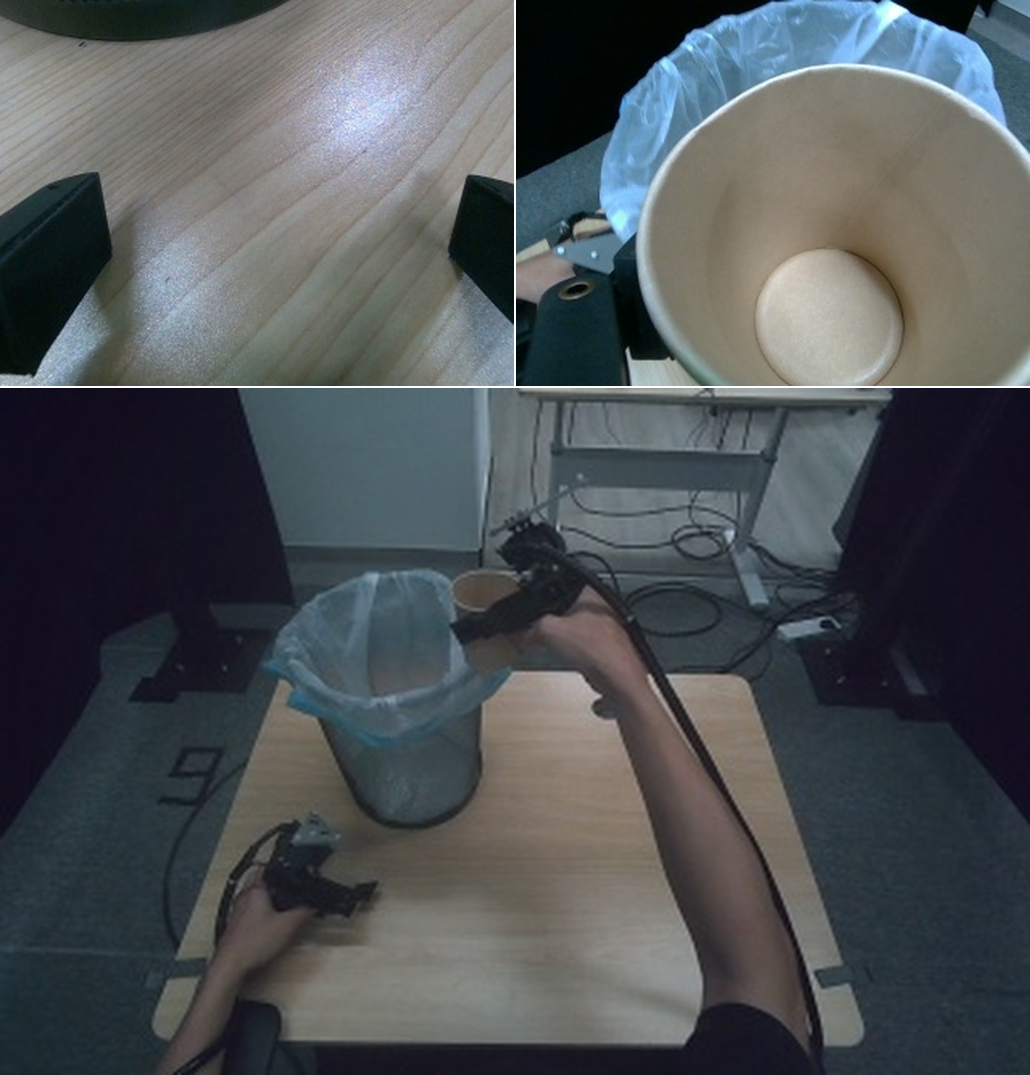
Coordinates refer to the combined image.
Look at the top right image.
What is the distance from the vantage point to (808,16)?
0.279 meters

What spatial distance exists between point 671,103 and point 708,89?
0.127ft

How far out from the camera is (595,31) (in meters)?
0.678

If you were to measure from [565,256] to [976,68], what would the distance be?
367 millimetres

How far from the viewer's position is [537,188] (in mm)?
1514

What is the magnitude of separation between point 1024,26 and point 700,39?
174.2 cm

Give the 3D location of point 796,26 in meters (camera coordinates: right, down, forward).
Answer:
(0.020, -0.136, 0.285)

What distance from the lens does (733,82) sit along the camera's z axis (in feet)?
0.941

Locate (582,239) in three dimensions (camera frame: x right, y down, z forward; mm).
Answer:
(-189, 46, 358)

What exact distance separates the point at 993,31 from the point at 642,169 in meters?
1.829

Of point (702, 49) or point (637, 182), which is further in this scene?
point (702, 49)

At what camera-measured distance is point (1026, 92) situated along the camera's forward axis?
1.314m

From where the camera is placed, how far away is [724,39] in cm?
27.8

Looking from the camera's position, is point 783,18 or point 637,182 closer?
point 637,182

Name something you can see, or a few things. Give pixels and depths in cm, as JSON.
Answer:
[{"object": "loose bin liner", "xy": [790, 40], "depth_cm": 29.0}]

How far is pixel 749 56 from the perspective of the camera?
0.289 metres

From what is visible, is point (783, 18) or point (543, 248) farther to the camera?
point (543, 248)

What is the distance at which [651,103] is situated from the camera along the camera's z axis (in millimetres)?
243
